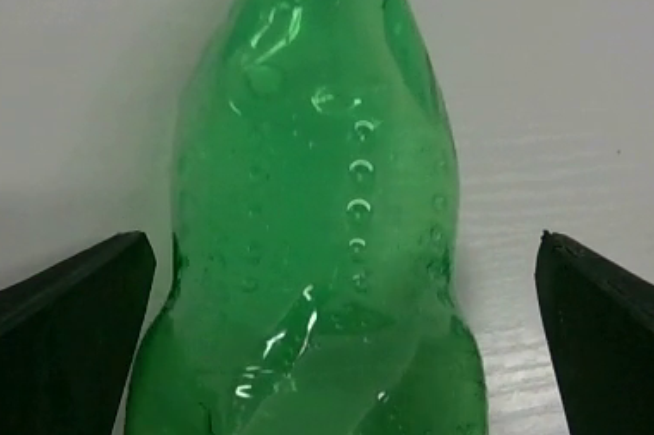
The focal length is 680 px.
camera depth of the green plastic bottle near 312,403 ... 101 millimetres.
